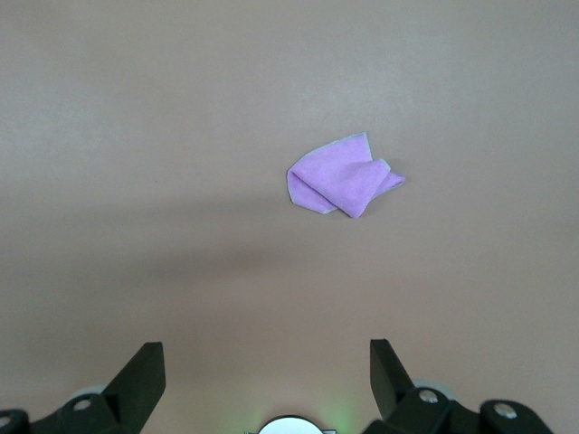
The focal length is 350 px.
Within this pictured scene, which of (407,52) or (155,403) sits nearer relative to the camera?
(155,403)

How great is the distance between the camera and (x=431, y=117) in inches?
22.87

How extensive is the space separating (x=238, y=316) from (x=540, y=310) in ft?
1.853

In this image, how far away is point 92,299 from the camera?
2.157 ft

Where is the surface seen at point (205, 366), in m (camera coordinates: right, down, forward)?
(-0.168, 0.291, 0.683)

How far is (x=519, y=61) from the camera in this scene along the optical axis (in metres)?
0.558

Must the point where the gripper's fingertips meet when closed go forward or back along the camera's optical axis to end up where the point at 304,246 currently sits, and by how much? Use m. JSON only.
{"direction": "forward", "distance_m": 0.467}

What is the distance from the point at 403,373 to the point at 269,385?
25.19 inches

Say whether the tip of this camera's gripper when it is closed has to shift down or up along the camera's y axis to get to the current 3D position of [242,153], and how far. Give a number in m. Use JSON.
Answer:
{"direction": "up", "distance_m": 0.171}

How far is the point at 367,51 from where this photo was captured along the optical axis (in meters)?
0.561

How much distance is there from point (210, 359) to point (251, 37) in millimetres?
586

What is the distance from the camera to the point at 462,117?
0.579 meters

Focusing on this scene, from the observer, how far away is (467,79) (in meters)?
0.566

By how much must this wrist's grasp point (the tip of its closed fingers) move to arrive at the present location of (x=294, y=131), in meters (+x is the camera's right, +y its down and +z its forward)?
(0.015, -0.206, 0.426)

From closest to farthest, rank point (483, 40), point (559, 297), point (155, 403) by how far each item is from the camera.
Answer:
point (155, 403)
point (483, 40)
point (559, 297)

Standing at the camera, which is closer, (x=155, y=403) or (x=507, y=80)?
(x=155, y=403)

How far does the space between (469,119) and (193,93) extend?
1.519ft

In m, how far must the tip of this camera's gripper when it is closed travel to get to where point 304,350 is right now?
0.545

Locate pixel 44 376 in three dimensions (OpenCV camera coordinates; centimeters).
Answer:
(-49.4, 31.7, 69.4)

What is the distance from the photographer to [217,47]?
564mm

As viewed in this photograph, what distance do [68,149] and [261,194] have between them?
34.4 centimetres

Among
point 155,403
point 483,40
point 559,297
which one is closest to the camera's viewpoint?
point 155,403

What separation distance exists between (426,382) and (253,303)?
14.61 inches

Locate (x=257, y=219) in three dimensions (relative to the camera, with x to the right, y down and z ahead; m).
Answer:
(-0.061, 0.002, 0.622)

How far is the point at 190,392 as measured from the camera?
695 millimetres

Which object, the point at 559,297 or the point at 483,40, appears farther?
the point at 559,297

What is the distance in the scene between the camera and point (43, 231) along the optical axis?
630 millimetres
